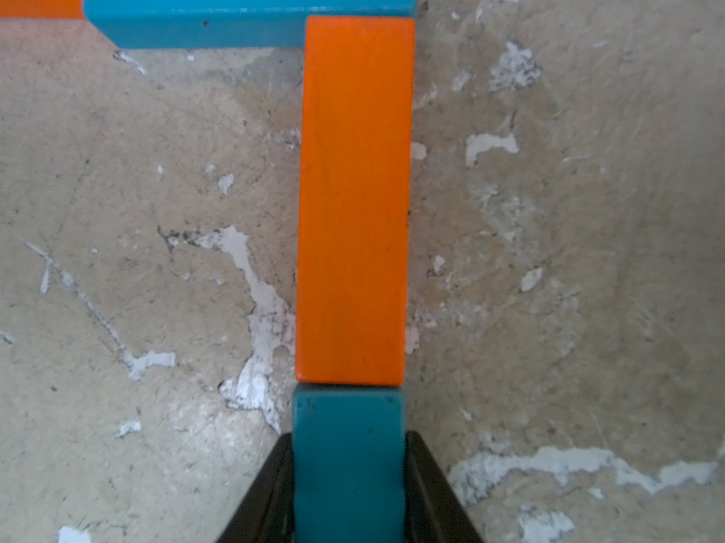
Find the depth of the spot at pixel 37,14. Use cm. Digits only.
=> 9.5
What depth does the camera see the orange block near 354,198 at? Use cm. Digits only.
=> 8.4
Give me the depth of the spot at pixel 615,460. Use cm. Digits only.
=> 10.1
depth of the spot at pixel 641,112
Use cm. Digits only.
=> 10.0
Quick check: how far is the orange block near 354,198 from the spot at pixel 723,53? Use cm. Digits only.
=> 11.7
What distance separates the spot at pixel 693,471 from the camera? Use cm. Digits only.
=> 10.1
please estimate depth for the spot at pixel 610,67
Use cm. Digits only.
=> 10.0
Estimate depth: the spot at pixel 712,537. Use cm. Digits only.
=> 10.2
